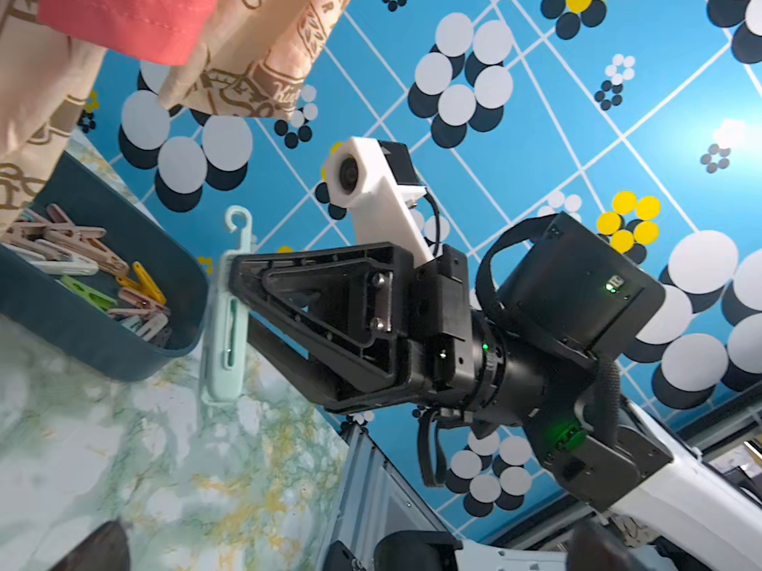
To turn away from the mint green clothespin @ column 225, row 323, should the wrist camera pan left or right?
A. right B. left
A.
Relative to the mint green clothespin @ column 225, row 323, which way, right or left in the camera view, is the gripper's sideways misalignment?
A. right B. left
A.
